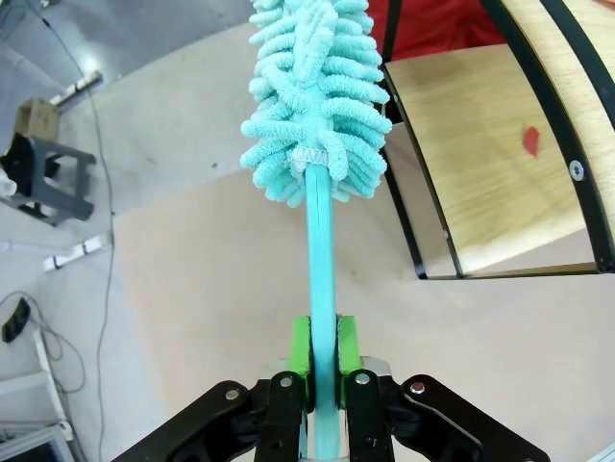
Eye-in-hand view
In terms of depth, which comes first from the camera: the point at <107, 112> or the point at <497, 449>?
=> I'd say the point at <497, 449>.
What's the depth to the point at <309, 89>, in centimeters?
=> About 13.0 centimetres.
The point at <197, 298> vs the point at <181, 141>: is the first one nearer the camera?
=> Yes
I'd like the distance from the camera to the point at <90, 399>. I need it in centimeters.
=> Estimated at 134.2 centimetres.
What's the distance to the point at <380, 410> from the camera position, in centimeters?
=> About 8.8 centimetres.
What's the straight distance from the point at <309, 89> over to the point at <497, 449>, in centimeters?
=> Around 13.8 centimetres.
